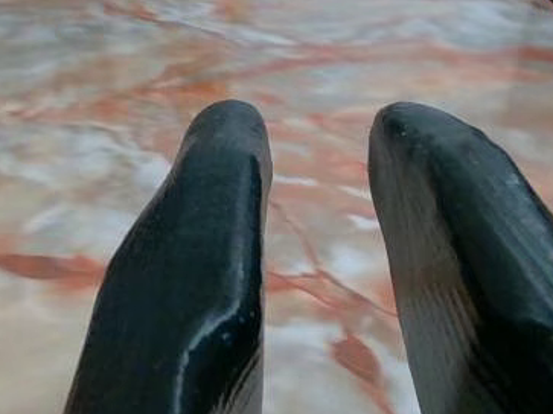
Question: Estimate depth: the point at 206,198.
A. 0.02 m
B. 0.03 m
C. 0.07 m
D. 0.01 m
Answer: C

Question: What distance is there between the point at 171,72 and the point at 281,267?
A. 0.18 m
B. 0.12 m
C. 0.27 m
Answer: C

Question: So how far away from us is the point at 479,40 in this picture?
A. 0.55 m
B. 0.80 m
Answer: A

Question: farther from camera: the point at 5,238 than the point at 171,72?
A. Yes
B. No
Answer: B

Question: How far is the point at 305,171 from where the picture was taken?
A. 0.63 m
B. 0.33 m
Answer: B

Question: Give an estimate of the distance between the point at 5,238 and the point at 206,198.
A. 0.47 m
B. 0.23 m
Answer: B

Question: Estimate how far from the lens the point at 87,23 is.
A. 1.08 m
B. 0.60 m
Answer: B

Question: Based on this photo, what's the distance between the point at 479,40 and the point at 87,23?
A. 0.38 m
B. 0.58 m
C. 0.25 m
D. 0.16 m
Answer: A

